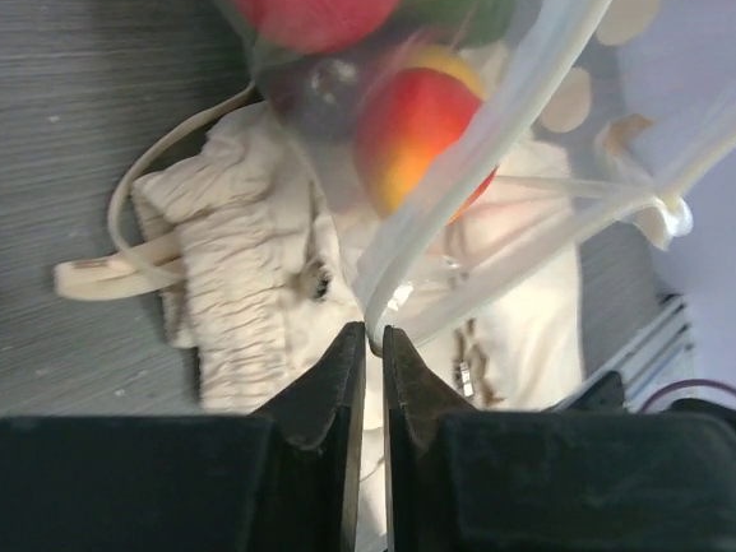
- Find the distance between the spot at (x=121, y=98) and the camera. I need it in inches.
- 9.7 in, roughly.
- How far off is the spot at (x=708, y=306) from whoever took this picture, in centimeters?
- Looks like 64.5 cm.
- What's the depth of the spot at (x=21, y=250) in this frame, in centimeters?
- 22.0 cm or so.
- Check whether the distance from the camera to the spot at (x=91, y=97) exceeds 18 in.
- no
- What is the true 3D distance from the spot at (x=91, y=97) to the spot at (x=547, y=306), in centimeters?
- Estimated: 34.6 cm.
